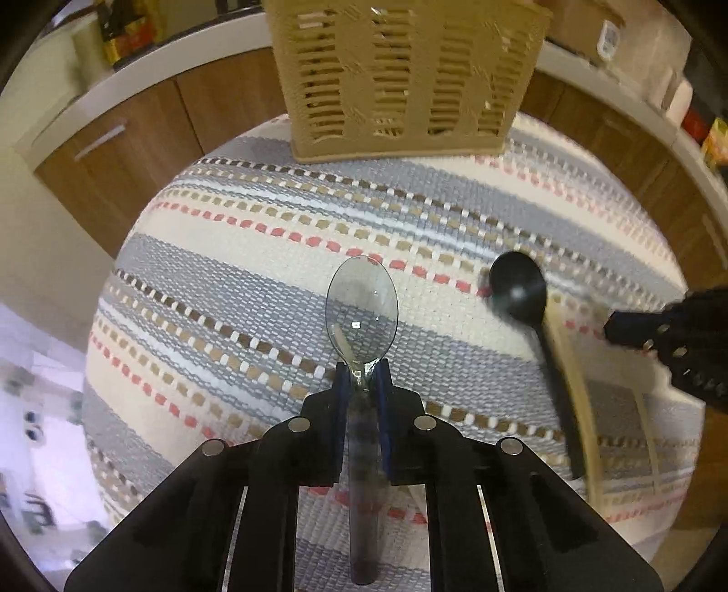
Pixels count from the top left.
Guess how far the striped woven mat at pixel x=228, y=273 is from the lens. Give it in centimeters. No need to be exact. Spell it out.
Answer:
Sixteen centimetres.
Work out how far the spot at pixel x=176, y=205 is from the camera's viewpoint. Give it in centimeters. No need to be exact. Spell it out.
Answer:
Eighteen centimetres.
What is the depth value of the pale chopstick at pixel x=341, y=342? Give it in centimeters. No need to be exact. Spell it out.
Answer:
Thirteen centimetres.
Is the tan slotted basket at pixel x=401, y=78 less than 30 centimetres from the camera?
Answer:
Yes.
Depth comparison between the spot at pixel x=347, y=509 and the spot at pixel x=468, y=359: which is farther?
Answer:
The spot at pixel x=468, y=359.
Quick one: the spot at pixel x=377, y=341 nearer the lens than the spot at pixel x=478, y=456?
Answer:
No.
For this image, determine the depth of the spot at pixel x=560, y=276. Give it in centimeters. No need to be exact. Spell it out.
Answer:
Fifteen centimetres.
